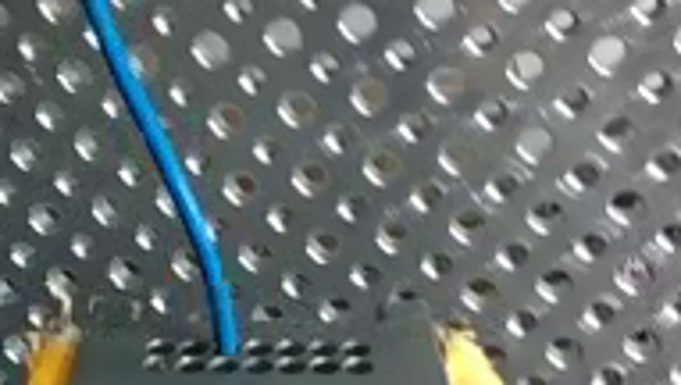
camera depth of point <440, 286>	30.1 cm.
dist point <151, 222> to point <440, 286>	8.4 cm.
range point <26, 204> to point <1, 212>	0.9 cm.
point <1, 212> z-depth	31.0 cm.
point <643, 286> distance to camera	29.5 cm.
